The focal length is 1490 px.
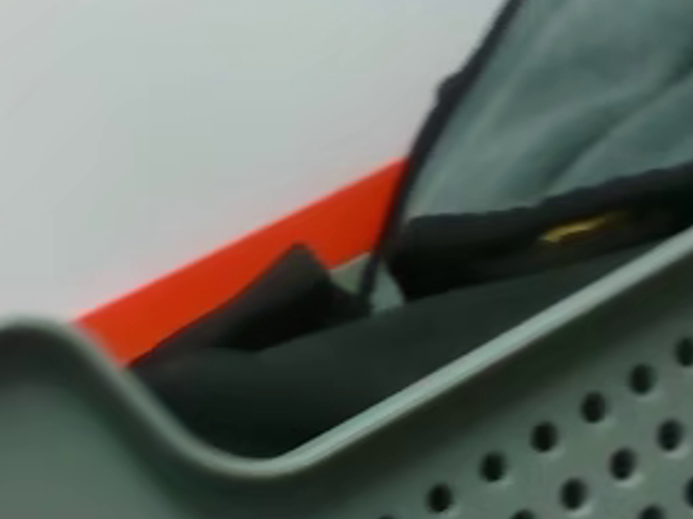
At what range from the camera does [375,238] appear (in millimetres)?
507

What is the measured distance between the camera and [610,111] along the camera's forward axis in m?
0.353

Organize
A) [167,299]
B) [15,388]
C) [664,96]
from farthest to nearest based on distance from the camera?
[167,299], [664,96], [15,388]

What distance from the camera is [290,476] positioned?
0.205m

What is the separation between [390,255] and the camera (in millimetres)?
381

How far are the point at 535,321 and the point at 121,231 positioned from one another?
27.2cm

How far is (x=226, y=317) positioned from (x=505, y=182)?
12.4 centimetres

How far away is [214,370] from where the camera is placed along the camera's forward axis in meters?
0.225

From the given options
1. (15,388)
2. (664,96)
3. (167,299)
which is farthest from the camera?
(167,299)

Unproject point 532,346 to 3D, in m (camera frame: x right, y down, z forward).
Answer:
(0.028, 0.013, 0.226)

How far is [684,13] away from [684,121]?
0.162 feet

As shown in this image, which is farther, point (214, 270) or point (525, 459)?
point (214, 270)

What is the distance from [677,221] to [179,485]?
0.471 feet

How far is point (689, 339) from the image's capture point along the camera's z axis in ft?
0.791

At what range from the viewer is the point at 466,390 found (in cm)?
22.3

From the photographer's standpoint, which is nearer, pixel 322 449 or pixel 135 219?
pixel 322 449

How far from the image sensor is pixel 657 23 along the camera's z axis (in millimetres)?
375

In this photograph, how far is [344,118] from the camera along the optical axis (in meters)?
0.521

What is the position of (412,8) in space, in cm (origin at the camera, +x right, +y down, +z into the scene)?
(2.3, -8.9, 54.1)

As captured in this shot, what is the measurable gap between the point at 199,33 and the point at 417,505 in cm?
31.1

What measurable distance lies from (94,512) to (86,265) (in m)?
0.277

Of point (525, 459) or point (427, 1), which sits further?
point (427, 1)

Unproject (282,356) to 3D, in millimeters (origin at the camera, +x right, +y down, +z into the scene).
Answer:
(-10, 15, 232)
